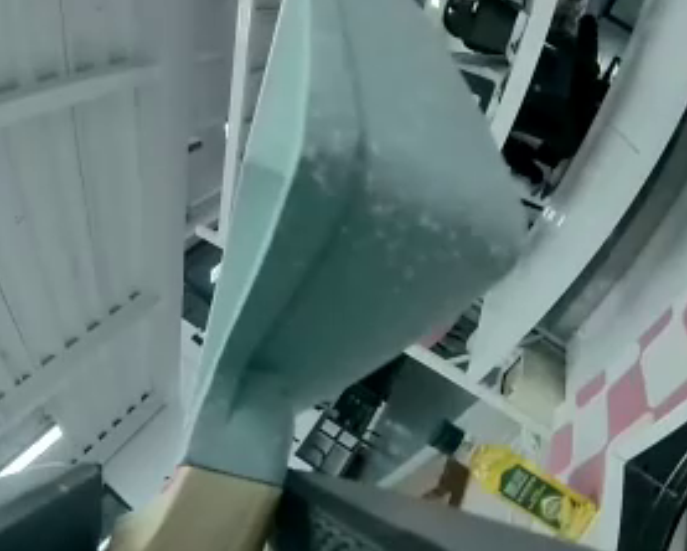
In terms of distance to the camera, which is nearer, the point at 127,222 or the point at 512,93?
the point at 512,93

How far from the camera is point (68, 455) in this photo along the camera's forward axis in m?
2.876

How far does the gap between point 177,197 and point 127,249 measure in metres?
0.590

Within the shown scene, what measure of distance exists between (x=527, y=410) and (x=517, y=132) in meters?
1.146

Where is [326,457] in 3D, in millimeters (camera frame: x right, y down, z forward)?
(-98, 2105, 4216)

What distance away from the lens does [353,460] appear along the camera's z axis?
14.005 feet

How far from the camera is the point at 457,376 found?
1.499 metres

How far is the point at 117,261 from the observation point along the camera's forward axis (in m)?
2.481

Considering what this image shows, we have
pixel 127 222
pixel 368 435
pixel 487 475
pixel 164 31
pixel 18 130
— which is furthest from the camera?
pixel 368 435

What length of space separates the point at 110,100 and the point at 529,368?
8.490 feet

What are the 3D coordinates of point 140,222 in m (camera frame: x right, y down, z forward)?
(-1.502, -0.430, 2.536)

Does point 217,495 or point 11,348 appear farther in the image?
point 11,348

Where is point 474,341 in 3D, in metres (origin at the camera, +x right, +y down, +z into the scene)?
(0.571, 0.272, 1.688)

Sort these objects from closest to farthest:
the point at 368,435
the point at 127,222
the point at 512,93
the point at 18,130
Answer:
the point at 512,93 → the point at 18,130 → the point at 127,222 → the point at 368,435

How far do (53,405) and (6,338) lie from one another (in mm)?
1004

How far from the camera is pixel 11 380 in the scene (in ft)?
6.043

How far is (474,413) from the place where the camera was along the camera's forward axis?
2.459 m

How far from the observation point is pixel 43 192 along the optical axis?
1.592 meters

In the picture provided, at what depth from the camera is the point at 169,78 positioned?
192.8 centimetres

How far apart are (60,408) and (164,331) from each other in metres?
1.266

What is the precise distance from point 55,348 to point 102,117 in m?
1.742

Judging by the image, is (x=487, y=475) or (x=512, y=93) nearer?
(x=487, y=475)

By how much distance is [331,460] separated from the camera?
13.795 feet
